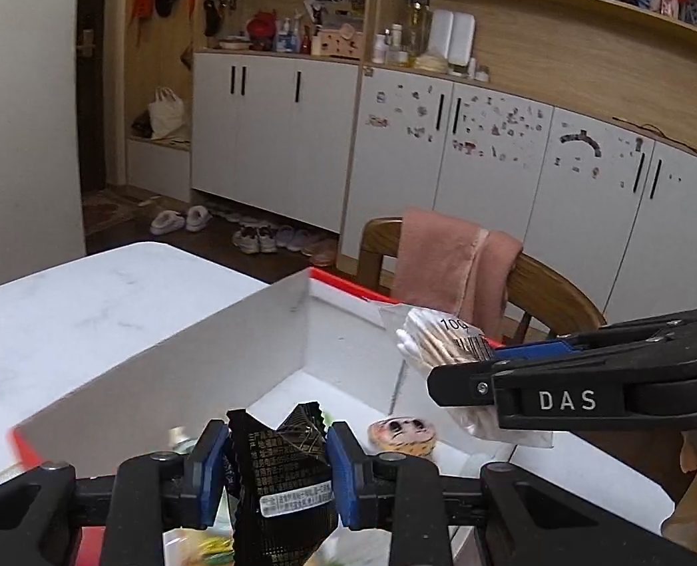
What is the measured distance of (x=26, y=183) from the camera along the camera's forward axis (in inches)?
43.53

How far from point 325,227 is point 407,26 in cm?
103.5

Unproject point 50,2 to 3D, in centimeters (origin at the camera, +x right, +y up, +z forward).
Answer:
(-73.1, 74.9, 97.2)

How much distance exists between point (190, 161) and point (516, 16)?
74.13 inches

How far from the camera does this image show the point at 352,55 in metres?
2.130

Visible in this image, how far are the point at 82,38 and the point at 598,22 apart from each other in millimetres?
2774

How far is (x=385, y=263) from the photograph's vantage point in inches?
37.43

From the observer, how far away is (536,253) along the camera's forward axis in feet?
6.109

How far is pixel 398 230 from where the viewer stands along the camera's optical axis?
2.694ft

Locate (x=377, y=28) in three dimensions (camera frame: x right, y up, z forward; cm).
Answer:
(15.1, 107.6, 192.7)

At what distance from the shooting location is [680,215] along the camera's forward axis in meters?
1.518

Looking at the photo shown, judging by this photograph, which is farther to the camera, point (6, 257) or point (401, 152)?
point (401, 152)

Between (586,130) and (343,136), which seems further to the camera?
(343,136)

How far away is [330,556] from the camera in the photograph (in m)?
0.250

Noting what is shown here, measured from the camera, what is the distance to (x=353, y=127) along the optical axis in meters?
2.090

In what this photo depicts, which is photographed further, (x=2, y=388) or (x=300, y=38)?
(x=300, y=38)

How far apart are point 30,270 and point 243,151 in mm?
1448

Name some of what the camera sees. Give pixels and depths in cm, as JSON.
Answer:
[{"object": "white cabinets", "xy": [276, 137], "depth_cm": 231.0}, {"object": "box", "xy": [216, 350], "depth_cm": 34.8}]
